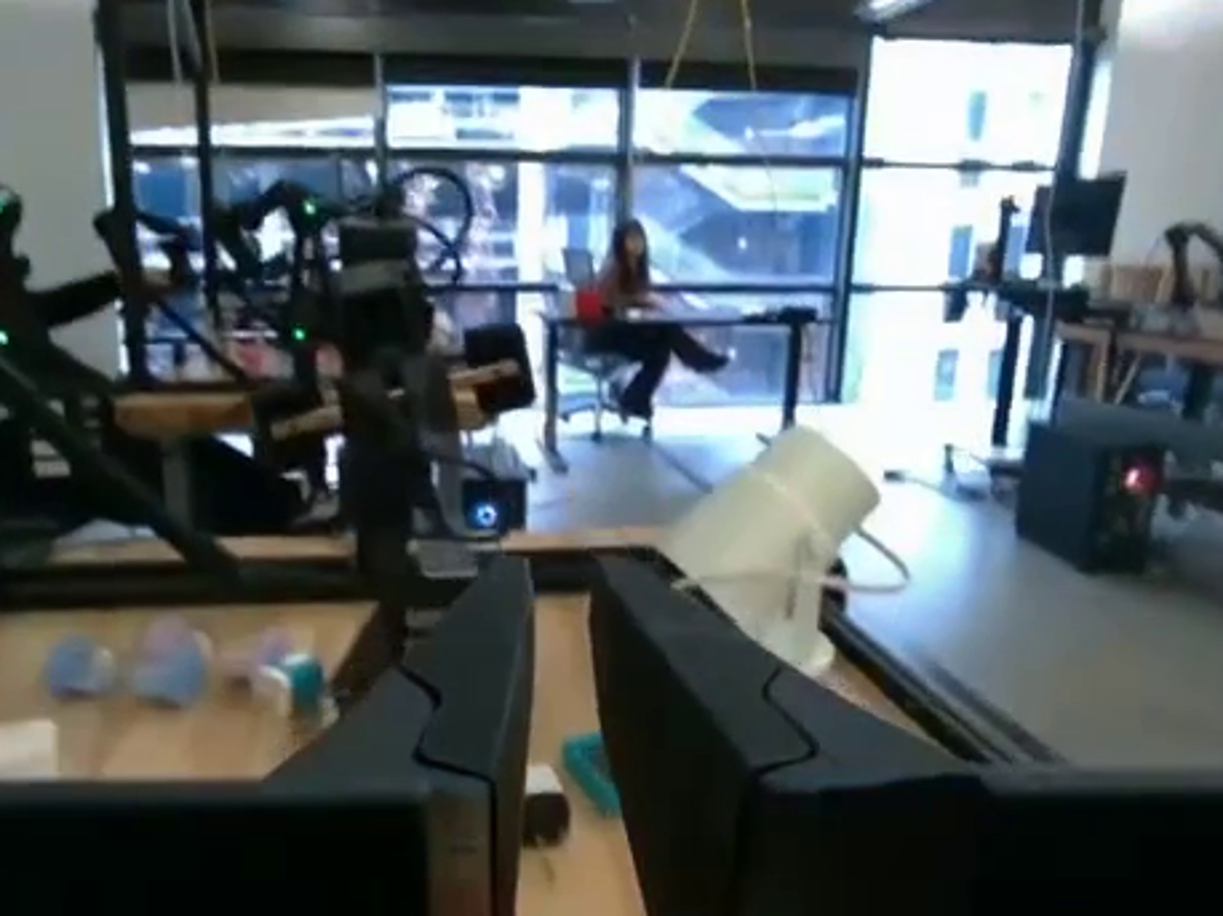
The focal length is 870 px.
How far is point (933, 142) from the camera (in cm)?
460.6
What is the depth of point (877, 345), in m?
4.79
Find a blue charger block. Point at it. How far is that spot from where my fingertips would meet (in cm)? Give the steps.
Where the fingertips would meet: at (578, 599), depth ≈ 10.9 cm
Blue charger block: at (586, 770), depth ≈ 52.3 cm
Forward = object depth − fingertip depth = 52.3 − 10.9 = 41.4 cm
Right of the fingertips ≈ 4.5 cm
Down from the fingertips ≈ 17.4 cm
Total distance = √(forward² + right² + down²) = √(41.4² + 4.5² + 17.4²) = 45.1 cm
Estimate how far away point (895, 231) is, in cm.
467.8
